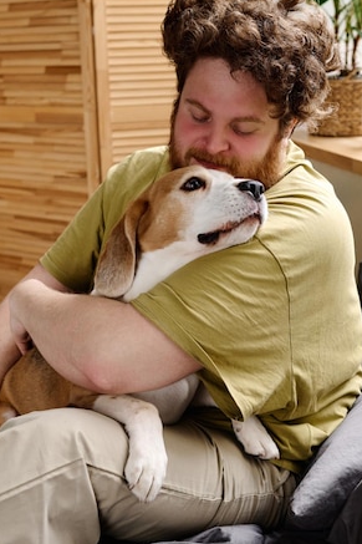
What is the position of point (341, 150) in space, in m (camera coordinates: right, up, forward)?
(0.49, 0.37, 2.64)

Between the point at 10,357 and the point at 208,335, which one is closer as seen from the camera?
the point at 208,335

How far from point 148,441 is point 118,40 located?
218 centimetres

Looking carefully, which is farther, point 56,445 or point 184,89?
point 184,89

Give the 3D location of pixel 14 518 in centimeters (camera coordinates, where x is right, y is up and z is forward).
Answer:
(-23, -34, 124)

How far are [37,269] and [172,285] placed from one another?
58cm

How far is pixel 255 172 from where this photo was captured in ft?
5.02

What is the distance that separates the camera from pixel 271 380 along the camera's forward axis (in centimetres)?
138

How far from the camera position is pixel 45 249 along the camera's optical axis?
353 centimetres

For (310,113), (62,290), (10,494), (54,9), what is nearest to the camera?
(10,494)

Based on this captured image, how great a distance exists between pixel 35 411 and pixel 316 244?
1.85 ft

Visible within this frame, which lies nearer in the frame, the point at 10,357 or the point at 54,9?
the point at 10,357

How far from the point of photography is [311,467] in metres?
1.43

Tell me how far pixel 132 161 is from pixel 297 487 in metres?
0.78

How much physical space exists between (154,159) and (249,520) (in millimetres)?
743

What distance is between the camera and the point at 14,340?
1785mm

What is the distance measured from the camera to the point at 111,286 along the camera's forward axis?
1483 mm

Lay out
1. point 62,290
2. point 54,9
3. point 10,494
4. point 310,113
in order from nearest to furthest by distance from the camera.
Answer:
point 10,494 < point 310,113 < point 62,290 < point 54,9

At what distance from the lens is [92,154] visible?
3.30 m

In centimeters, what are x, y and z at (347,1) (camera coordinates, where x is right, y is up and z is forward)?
(63, 101, 326)

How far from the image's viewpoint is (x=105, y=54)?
10.5 feet

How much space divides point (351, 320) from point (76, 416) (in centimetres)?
51

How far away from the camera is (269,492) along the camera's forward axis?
147cm
